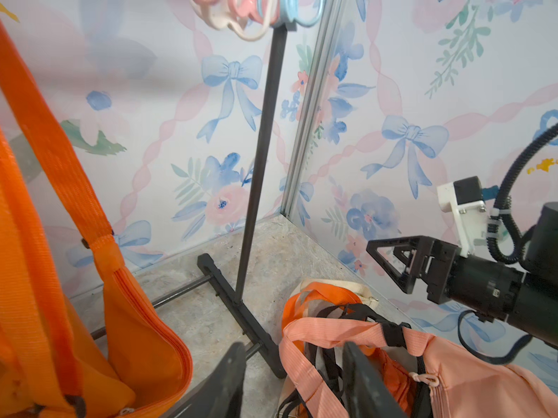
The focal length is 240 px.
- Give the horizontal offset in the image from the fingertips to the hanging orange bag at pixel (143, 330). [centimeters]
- Left by 19.1 centimeters.
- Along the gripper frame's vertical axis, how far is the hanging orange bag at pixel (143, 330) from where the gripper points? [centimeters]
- Down by 16.7 centimeters.
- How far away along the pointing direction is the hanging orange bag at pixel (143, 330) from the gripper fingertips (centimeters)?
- 14.4 centimeters.
